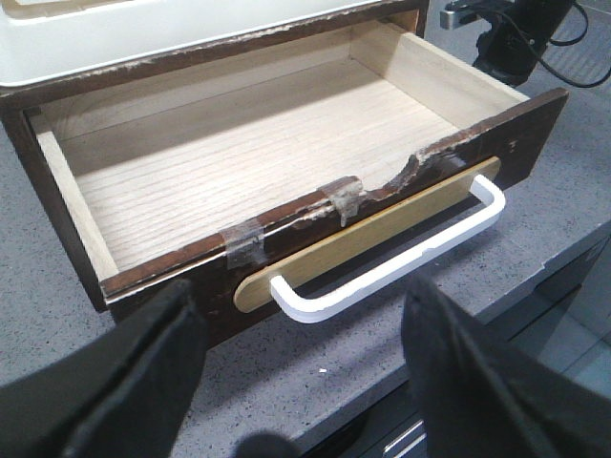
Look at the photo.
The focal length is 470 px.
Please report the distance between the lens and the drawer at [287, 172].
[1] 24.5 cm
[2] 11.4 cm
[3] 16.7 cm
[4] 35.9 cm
4
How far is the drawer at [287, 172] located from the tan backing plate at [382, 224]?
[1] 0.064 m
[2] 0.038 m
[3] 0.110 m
3
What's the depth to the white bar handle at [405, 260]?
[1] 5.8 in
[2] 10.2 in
2
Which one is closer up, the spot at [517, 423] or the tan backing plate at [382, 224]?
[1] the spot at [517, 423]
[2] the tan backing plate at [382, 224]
1
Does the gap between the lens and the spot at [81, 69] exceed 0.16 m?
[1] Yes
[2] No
1
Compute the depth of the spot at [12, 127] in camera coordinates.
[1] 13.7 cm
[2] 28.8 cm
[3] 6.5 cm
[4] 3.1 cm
2
